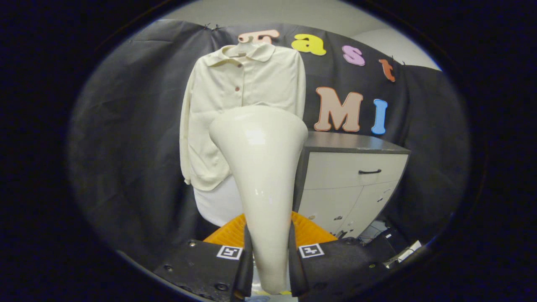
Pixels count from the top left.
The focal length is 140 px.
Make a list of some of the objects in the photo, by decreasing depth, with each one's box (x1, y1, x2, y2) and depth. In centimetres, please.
- blue letter I: [371, 99, 388, 135], 77.8 cm
- brown letter M: [314, 87, 363, 132], 72.2 cm
- white cabinet: [293, 131, 410, 238], 41.9 cm
- cream button shirt: [180, 43, 305, 191], 35.1 cm

